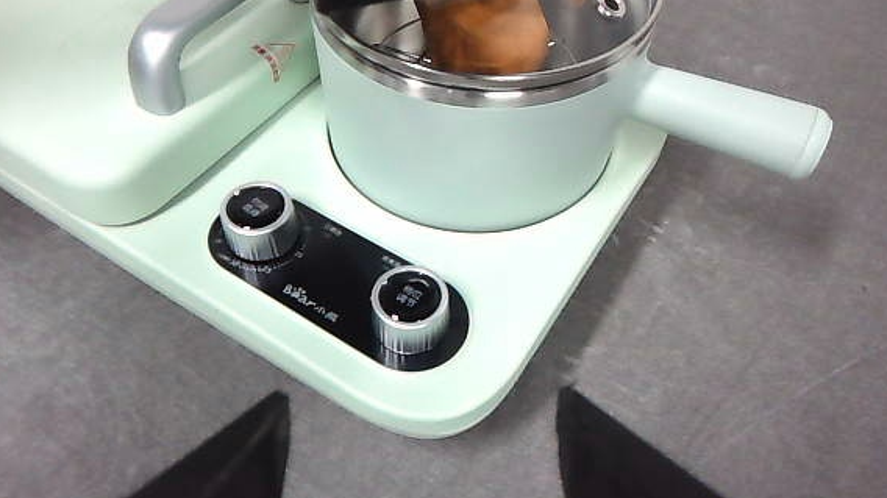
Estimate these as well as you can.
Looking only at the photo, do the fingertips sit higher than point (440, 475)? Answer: yes
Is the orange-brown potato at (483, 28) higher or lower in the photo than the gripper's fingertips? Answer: higher
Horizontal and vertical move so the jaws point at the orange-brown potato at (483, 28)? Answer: 0.028 metres to the right, then 0.048 metres up
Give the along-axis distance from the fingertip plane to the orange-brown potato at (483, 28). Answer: about 0.224 metres
